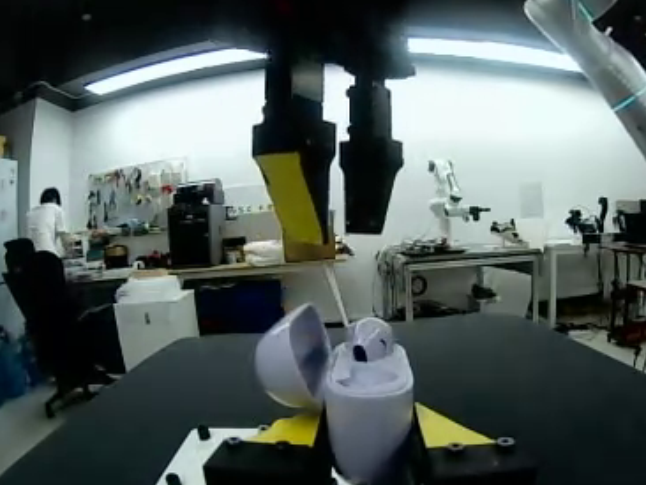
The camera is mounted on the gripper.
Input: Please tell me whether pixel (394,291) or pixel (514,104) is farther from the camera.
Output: pixel (514,104)
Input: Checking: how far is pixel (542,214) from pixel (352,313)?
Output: ~1.77 m
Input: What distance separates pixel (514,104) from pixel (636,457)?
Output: ~3.56 m
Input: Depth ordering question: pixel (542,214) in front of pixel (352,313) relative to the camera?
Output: yes
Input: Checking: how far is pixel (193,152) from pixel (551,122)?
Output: ~3.39 m
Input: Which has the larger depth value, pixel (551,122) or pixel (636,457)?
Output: pixel (551,122)
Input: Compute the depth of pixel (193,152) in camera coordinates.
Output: ~3.20 m
